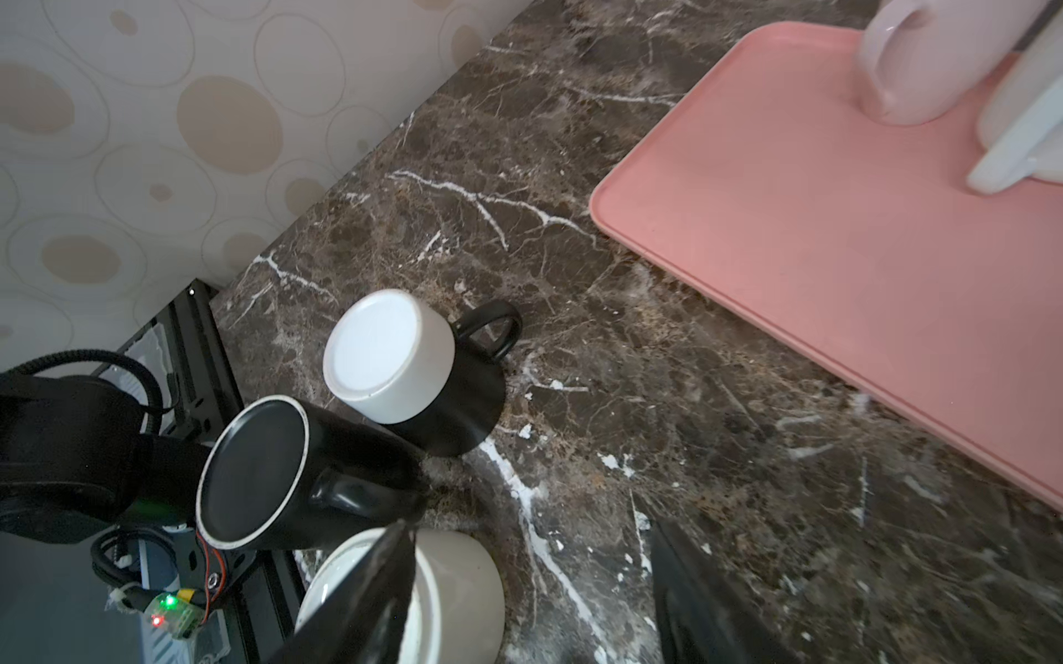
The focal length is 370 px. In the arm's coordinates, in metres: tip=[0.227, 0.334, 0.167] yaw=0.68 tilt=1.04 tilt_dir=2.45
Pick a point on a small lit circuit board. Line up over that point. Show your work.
Small lit circuit board: pixel (173, 612)
Spot straight below the gripper: (610, 553)
Error right in the picture ≈ -0.318 m
Error up in the picture ≈ -0.034 m
Picture right, in the arm's axes = (cos(yaw), sin(yaw)) = (cos(0.68), sin(0.68)) = (0.778, 0.629)
Picture up, in the arm's axes = (-sin(yaw), cos(yaw)) = (-0.629, 0.778)
Move = error right · picture right + error up · picture up = -0.318 · (0.778, 0.629) + (-0.034) · (-0.629, 0.778) = (-0.226, -0.226) m
Target = tip + move = (0.227, 0.334) + (-0.226, -0.226) = (0.001, 0.108) m
Distance to move = √((-0.226)² + (-0.226)²) = 0.320 m
Lined up already (within 0.02 m)? 0.320 ≥ 0.02, so no
